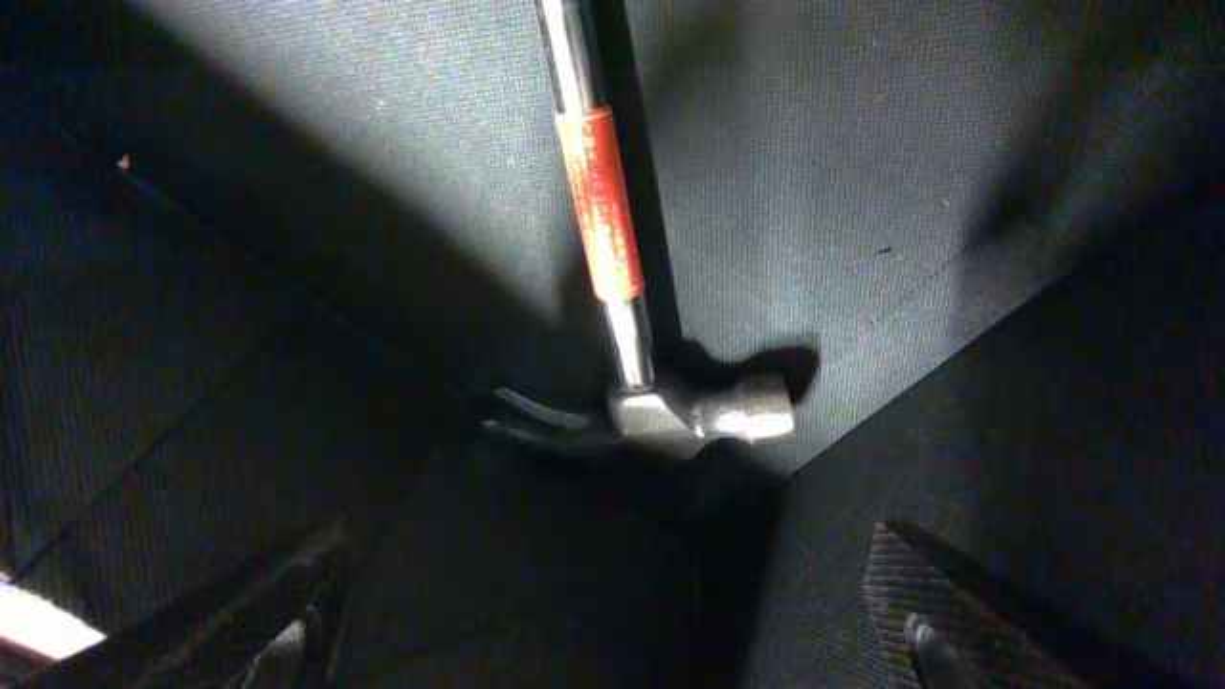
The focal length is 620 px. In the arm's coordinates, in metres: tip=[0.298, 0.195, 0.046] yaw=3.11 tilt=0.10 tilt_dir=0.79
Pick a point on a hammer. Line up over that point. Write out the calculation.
Hammer: at (670, 420)
Spot straight below the gripper: (623, 393)
Error right in the picture: about 0.010 m
Error up in the picture: about -0.007 m
Picture right, in the arm's axes = (cos(yaw), sin(yaw)) = (cos(3.11), sin(3.11)) = (-1.000, 0.032)
Picture up, in the arm's axes = (-sin(yaw), cos(yaw)) = (-0.032, -1.000)
Move = error right * picture right + error up * picture up = 0.010 * (-1.000, 0.032) + (-0.007) * (-0.032, -1.000) = (-0.010, 0.007) m
Target = tip + move = (0.298, 0.195) + (-0.010, 0.007) = (0.288, 0.202) m
Length of the move = sqrt((-0.010)^2 + 0.007^2) = 0.012 m
Lined up to begin with (within 0.02 m)? 0.012 < 0.02, so yes
